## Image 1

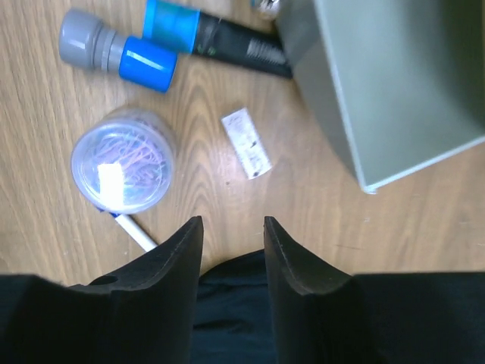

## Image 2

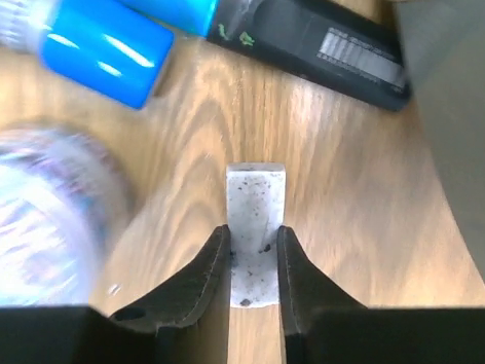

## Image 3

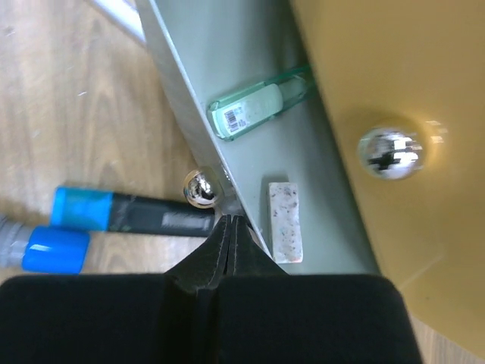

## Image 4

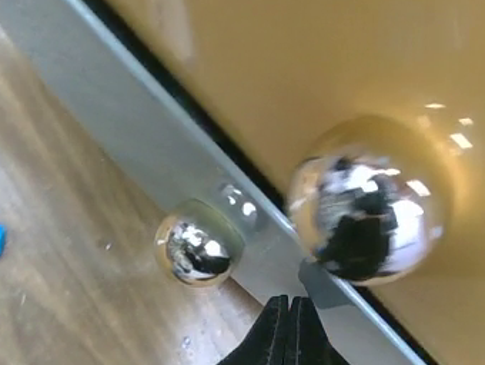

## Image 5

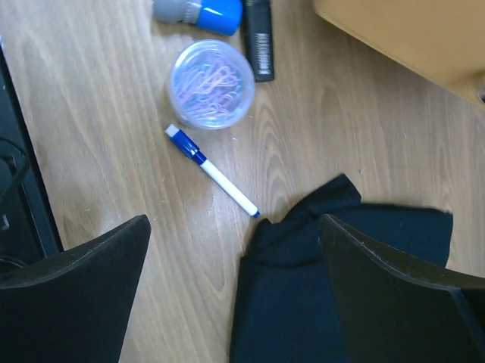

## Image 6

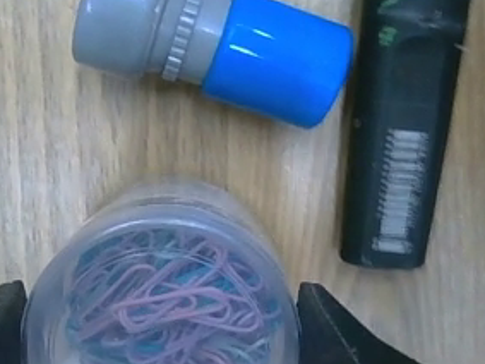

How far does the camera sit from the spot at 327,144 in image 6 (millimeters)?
191 mm
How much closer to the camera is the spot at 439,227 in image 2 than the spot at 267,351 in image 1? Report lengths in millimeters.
141 mm
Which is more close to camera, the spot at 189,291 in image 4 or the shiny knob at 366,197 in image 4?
The shiny knob at 366,197 in image 4
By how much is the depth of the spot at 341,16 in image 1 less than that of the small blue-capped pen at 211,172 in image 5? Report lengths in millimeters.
63 mm
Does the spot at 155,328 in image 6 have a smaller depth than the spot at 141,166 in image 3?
Yes
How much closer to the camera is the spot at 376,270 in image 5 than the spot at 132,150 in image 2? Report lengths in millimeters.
70 mm
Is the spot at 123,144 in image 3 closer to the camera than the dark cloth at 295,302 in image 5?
Yes
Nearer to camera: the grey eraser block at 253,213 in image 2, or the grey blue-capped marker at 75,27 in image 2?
The grey blue-capped marker
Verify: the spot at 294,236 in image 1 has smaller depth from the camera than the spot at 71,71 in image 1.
No
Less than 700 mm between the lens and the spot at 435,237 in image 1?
Yes
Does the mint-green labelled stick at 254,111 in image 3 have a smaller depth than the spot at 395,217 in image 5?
Yes
